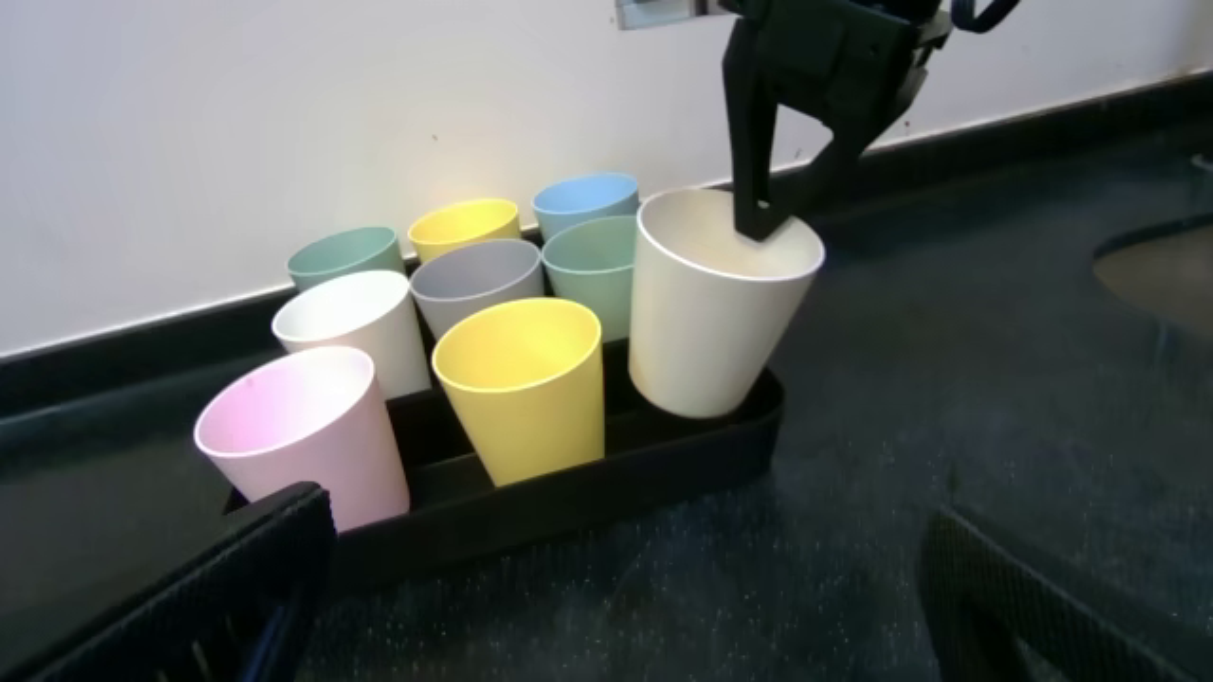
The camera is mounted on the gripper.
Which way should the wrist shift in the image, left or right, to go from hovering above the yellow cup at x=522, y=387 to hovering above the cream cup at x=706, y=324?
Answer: right
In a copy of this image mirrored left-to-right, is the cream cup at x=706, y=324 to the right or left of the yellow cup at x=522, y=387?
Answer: left
